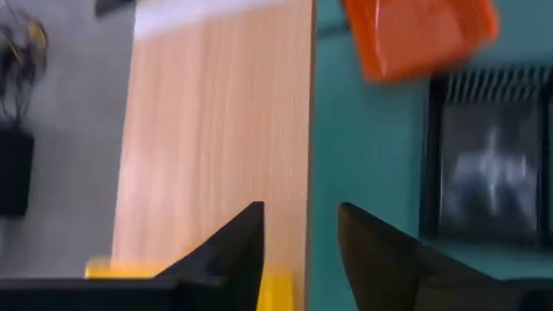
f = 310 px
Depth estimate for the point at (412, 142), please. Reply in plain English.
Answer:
I'd say 32.8 centimetres.
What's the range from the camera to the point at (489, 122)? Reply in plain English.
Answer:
Maybe 30.0 centimetres.
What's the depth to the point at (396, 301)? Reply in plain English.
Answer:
6.5 centimetres from the camera.
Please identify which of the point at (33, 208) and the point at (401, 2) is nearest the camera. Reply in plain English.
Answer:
The point at (401, 2) is in front.
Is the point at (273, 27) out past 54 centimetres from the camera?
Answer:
no
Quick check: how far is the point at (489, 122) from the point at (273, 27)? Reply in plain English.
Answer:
approx 22.9 centimetres
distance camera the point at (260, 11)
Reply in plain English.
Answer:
Maybe 25.0 centimetres.
